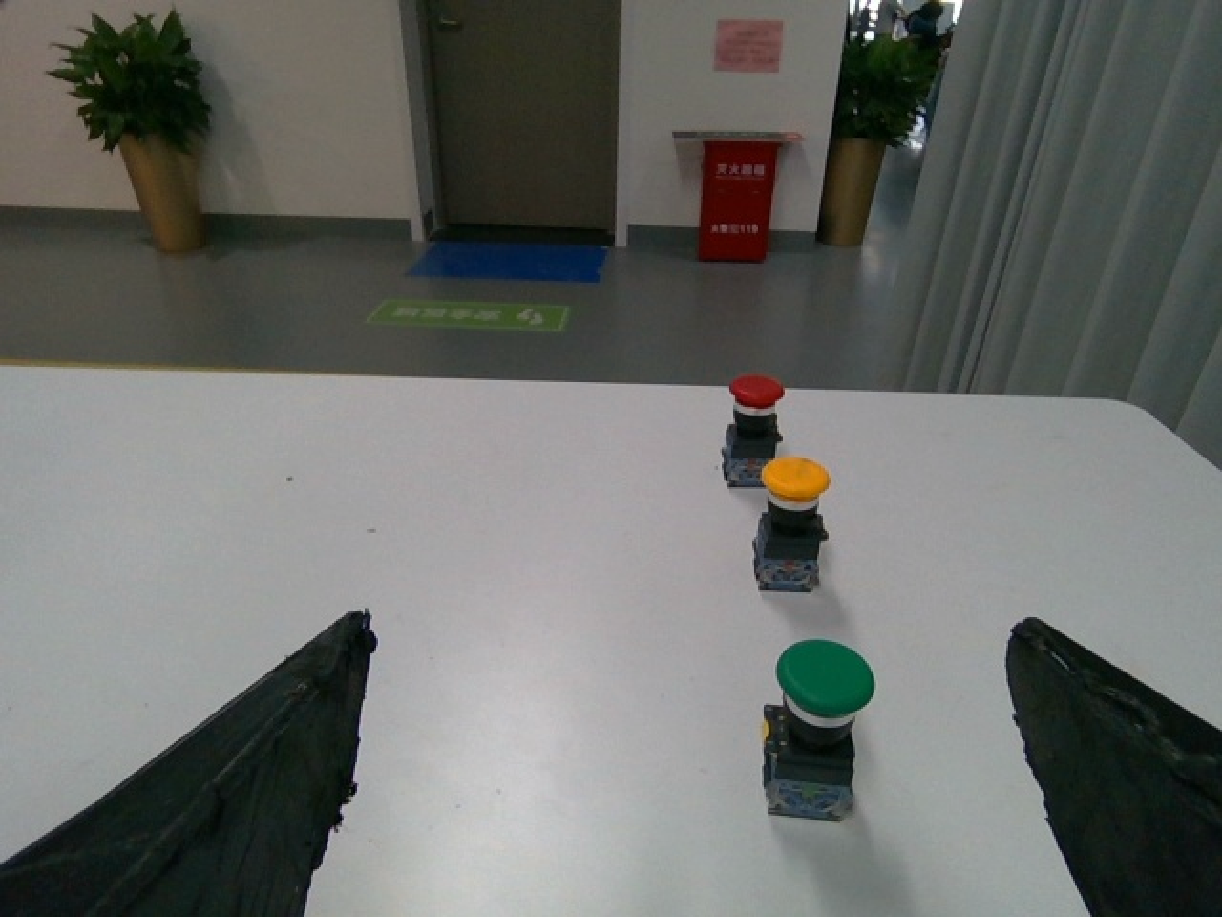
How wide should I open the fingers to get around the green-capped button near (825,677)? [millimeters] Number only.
36

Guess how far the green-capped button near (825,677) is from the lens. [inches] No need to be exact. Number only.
11

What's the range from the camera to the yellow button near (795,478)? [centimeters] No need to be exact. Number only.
42

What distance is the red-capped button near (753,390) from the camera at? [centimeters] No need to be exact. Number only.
52

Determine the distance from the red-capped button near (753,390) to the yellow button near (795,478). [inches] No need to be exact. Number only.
5

